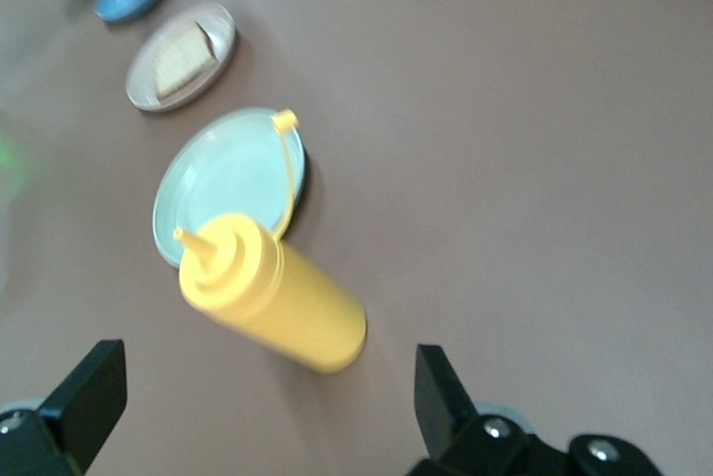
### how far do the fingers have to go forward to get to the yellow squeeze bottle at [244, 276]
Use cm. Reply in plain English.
Moving straight along its axis, the tool tip reaches the level of the yellow squeeze bottle at [244, 276] after 11.3 cm.

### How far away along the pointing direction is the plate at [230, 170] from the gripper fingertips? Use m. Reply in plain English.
The axial distance from the jaws to the plate at [230, 170] is 0.414 m.

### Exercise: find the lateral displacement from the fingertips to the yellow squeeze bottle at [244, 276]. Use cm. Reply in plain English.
Seen from the wrist camera, the yellow squeeze bottle at [244, 276] is offset from the fingertips by 2.4 cm to the left.

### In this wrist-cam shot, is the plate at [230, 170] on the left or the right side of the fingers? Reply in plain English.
To grasp the plate at [230, 170], the jaws have to slide left.

